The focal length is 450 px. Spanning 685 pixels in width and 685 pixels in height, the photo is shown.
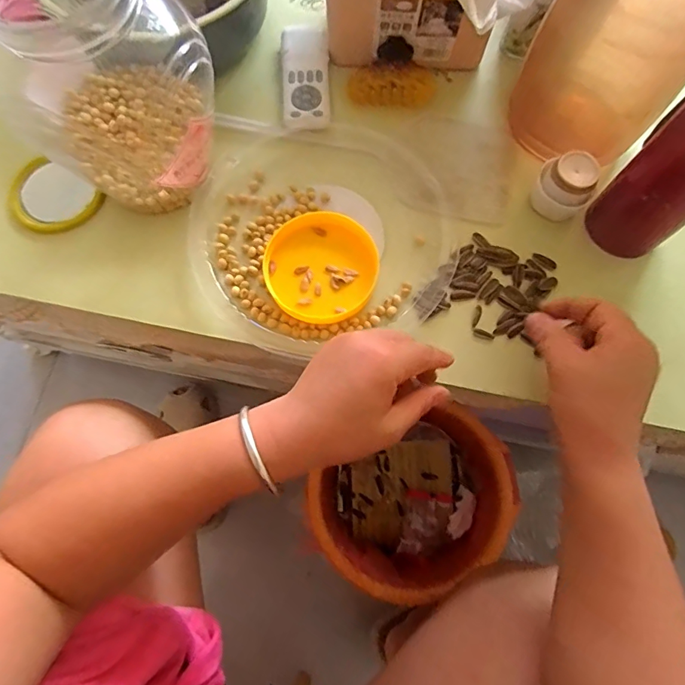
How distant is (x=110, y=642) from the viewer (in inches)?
13.03

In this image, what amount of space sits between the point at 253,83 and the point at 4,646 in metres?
0.51

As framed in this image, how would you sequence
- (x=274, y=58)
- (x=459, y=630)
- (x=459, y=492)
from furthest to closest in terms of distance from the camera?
1. (x=459, y=492)
2. (x=274, y=58)
3. (x=459, y=630)

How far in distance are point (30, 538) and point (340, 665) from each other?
661mm

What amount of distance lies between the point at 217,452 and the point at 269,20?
18.60 inches

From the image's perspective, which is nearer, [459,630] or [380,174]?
[459,630]

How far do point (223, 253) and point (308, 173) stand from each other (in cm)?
11.7

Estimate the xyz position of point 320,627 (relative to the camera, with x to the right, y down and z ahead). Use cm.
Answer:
(-3.9, 49.8, 79.3)

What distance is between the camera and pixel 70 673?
1.024 feet

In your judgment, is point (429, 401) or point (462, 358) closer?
point (429, 401)

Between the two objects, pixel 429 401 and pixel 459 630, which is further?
pixel 459 630

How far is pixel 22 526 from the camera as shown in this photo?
289 millimetres

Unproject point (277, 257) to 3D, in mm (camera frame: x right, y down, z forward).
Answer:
(-58, -75, 402)

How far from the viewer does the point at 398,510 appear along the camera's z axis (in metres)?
0.63

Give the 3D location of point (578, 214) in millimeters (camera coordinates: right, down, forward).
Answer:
(225, -122, 433)

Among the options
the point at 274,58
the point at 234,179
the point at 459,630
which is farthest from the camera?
the point at 274,58

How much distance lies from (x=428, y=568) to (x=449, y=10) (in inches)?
25.94

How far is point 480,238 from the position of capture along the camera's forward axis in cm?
42.2

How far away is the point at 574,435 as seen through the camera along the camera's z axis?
11.85 inches

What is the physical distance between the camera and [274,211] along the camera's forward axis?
16.79 inches

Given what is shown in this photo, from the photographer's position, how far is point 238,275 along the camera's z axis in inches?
15.96

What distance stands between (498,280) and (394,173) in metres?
0.14

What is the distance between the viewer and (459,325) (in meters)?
0.40
